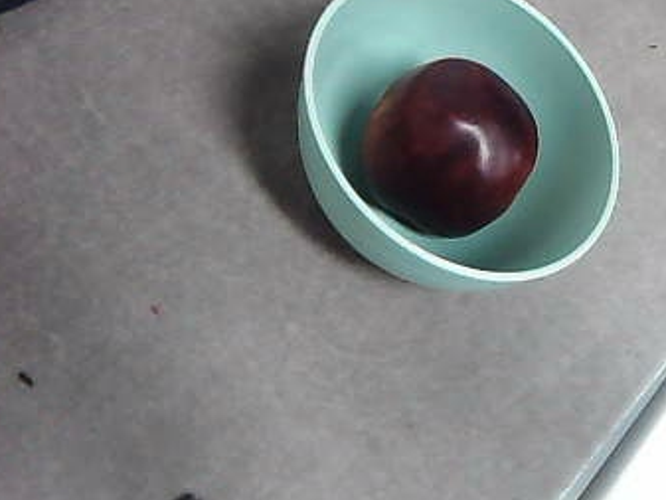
the spot at pixel (x=593, y=10) depth: 16.9 inches
sensor-to-spot at pixel (x=32, y=334) distance: 11.3 inches
the spot at pixel (x=601, y=495) observed depth: 12.9 inches
the spot at pixel (x=643, y=64) observed depth: 16.8 inches
camera depth of the spot at pixel (x=323, y=352): 12.4 inches
